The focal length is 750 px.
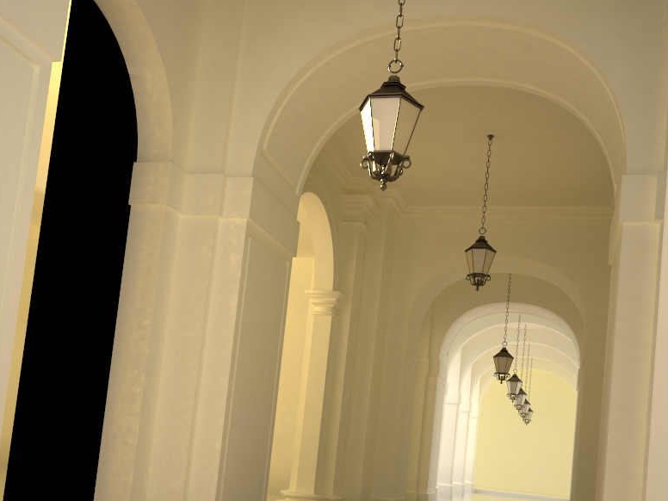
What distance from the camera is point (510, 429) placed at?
3992 cm

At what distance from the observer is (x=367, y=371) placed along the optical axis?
1475cm

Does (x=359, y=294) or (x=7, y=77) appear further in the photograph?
(x=359, y=294)

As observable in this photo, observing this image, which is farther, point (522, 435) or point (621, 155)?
point (522, 435)

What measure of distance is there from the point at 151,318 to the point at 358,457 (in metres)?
8.00

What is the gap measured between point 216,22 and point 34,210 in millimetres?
13354

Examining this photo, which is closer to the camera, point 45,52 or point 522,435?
point 45,52

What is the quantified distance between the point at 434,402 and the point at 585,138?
9.34m

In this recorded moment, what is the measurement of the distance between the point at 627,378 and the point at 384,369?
950 cm

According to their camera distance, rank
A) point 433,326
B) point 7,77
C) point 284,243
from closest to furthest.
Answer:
point 7,77 < point 284,243 < point 433,326

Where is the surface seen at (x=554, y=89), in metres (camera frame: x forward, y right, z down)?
(8.49, 2.37, -1.68)

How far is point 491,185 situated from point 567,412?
28183 millimetres

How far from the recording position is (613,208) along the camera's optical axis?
15.0 m

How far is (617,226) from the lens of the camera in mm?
6912

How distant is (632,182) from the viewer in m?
6.83

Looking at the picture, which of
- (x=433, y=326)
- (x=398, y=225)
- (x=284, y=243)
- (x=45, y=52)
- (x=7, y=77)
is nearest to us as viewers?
(x=7, y=77)

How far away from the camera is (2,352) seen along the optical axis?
4.45m

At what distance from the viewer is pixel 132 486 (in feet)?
23.0

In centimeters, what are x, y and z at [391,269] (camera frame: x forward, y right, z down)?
(1604, 121, 42)

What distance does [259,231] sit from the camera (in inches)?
322

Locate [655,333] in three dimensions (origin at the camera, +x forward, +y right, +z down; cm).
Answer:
(635, 272, 70)

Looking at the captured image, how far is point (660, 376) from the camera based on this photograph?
3.24 m

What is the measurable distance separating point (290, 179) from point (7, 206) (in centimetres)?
472
